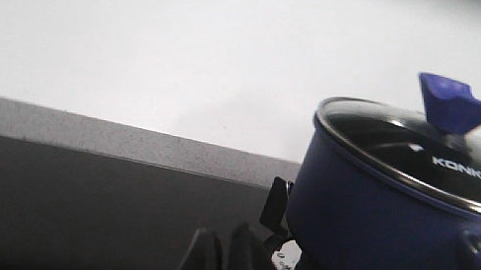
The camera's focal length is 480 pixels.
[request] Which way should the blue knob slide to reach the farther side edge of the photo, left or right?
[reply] left
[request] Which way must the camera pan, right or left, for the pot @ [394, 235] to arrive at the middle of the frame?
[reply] right
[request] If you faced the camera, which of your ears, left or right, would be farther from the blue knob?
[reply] right
